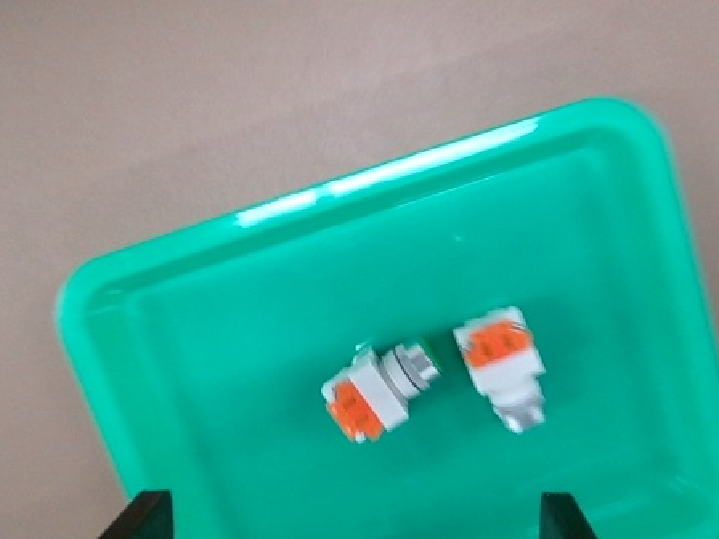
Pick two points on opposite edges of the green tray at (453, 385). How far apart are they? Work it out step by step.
Actual size ≈ 32.7 cm
Opposite edges: (127, 491), (707, 304)
Size in the image = √((707 - 127)² + (491 - 304)²) = 609 px
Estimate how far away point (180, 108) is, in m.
0.34
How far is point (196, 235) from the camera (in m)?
0.32
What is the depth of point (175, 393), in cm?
35.9
